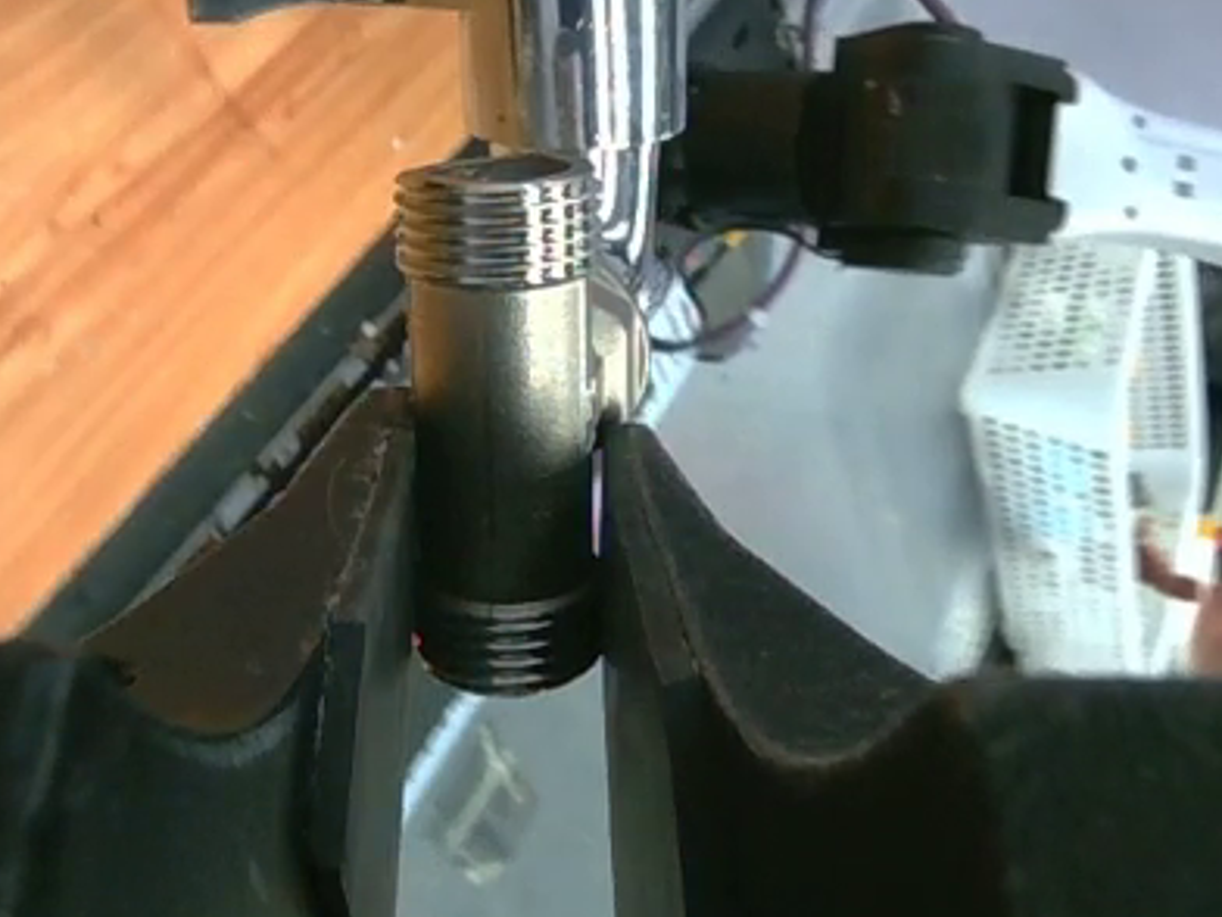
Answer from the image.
the short threaded grey fitting at (506, 416) camera depth: 4.9 inches.
grip width for the short threaded grey fitting at (506, 416): 0.7 inches.
object length the short threaded grey fitting at (506, 416): 2.0 inches.
